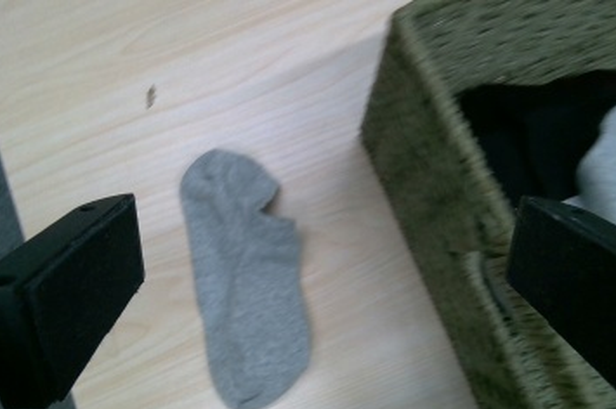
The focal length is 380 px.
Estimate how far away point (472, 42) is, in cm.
17.6
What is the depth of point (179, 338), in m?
0.24
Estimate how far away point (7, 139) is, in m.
0.26
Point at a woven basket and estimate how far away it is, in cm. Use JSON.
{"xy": [462, 44], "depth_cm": 17.3}
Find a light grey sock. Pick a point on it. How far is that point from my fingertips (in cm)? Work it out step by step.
Where the fingertips would meet: pixel (333, 214), depth: about 11.2 cm
Light grey sock: pixel (245, 243), depth: about 24.0 cm
Ahead = object depth - fingertip depth = 24.0 - 11.2 = 12.8 cm
Right of the fingertips: about -4.5 cm
Down from the fingertips: about 2.0 cm
Distance = sqrt(ahead^2 + right^2 + down^2) = sqrt(12.8^2 + (-4.5)^2 + 2.0^2) = 13.7 cm
